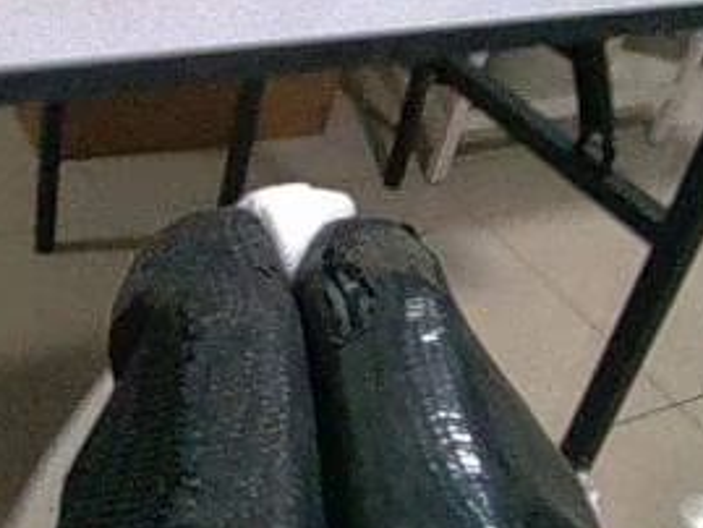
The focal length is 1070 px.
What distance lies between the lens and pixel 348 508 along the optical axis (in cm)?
6.6

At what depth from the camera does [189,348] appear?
71 millimetres

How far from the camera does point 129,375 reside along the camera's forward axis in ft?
0.24

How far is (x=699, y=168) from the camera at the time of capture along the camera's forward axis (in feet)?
2.62

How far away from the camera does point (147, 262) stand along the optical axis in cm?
8.6

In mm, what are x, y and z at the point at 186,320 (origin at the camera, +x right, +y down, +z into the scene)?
(-12, 4, 75)

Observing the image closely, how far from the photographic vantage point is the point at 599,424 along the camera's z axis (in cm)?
91.7

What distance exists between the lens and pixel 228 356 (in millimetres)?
71

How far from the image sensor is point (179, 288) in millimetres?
78

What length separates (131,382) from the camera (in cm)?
7.2

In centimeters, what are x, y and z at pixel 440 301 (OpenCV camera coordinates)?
(0.6, 0.3, 8.1)
